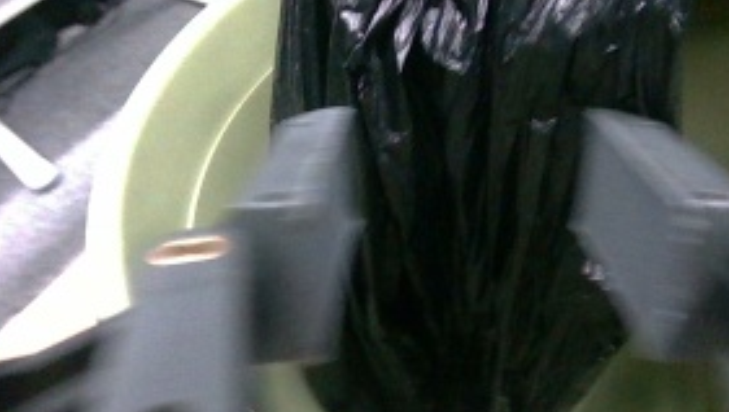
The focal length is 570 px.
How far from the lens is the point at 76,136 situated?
164.9 cm

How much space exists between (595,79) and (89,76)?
6.442ft

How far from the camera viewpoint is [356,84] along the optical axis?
4.91 inches

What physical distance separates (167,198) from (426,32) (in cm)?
9.7

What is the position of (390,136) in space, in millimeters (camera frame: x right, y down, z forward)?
(6, -15, 124)

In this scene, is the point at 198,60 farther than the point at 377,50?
Yes

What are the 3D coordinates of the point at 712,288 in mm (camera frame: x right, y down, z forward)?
(50, 12, 76)

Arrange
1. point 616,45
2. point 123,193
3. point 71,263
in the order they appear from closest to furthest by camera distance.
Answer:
1. point 616,45
2. point 123,193
3. point 71,263

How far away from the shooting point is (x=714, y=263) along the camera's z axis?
0.075 m

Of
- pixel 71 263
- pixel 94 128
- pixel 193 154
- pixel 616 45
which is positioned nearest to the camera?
pixel 616 45

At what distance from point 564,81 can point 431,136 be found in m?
0.030

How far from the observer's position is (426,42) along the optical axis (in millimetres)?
117

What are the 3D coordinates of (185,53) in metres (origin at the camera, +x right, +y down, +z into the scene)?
(-0.056, -0.049, 0.183)

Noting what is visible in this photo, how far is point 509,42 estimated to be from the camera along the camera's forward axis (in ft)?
0.355

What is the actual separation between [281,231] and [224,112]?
0.406 ft

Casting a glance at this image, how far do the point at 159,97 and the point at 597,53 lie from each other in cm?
12.8

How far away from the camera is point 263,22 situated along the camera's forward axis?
0.657 ft

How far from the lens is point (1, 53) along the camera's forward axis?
183.0 cm

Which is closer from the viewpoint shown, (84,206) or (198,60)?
(198,60)

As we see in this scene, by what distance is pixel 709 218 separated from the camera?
7.2 centimetres

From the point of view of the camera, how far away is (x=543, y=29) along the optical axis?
104 millimetres

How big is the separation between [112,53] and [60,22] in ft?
0.805

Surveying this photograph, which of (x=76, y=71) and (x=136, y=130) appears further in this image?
(x=76, y=71)
